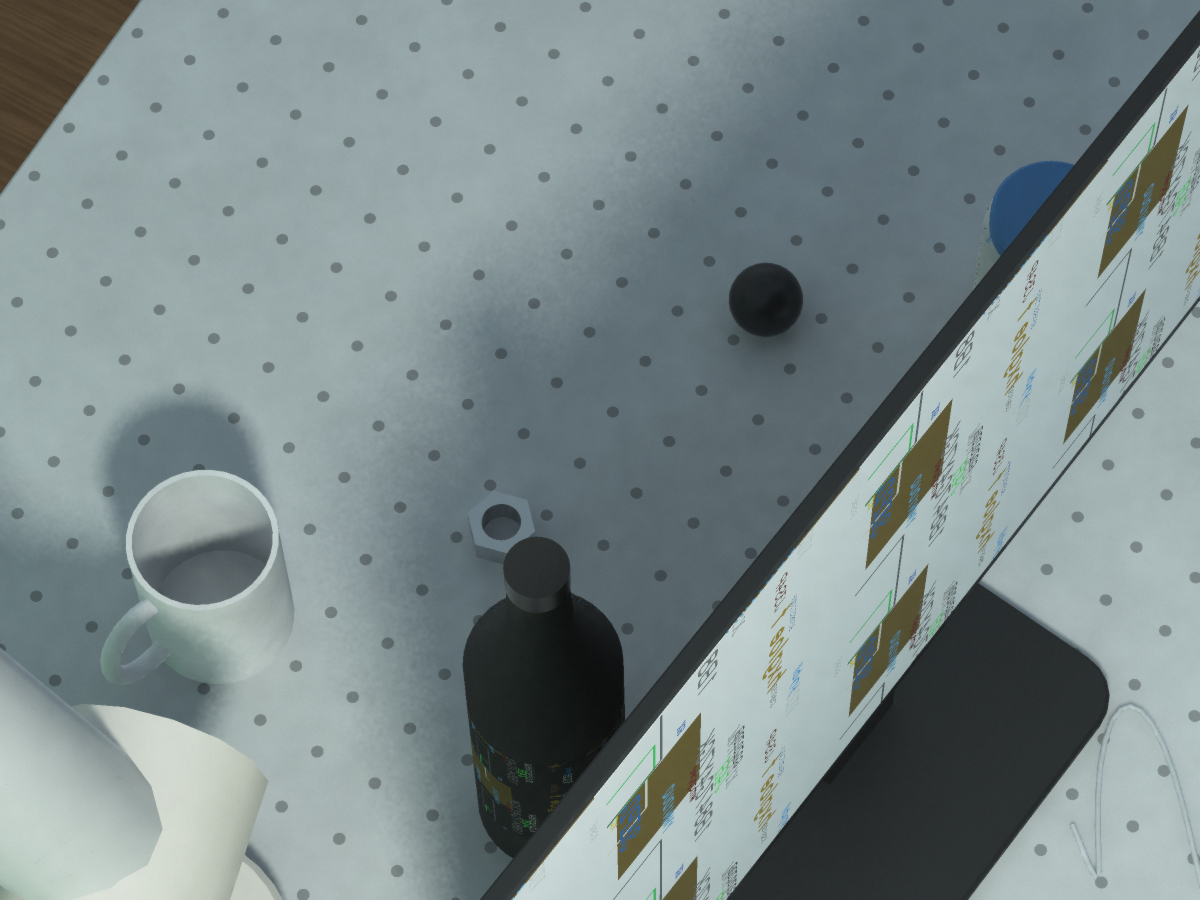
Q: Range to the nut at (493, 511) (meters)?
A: 2.22
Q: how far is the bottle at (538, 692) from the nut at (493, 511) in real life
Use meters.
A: 0.28
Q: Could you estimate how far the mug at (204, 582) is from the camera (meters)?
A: 2.21
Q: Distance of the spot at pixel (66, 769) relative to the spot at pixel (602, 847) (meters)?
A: 0.26
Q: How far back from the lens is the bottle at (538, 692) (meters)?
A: 1.96
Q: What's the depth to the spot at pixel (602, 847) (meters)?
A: 1.75
